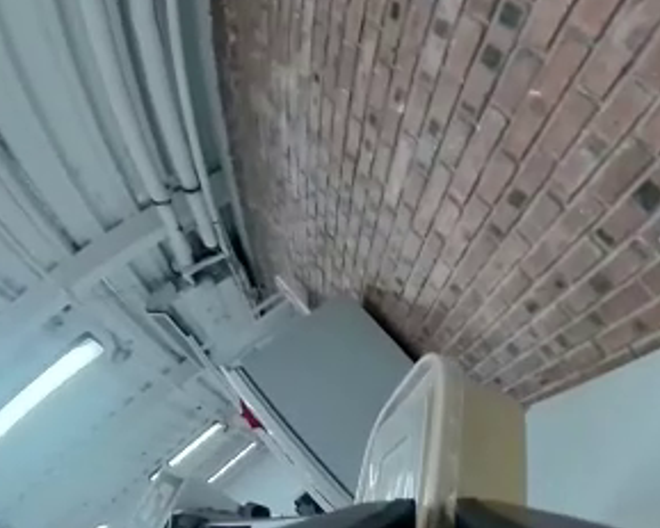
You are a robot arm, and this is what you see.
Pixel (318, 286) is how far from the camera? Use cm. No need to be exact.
181

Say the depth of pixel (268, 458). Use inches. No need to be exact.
164

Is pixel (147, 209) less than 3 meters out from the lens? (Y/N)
Y

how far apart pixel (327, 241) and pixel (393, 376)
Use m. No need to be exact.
0.60

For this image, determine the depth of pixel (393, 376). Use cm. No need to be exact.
116

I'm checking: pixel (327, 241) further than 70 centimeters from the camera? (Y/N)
Y

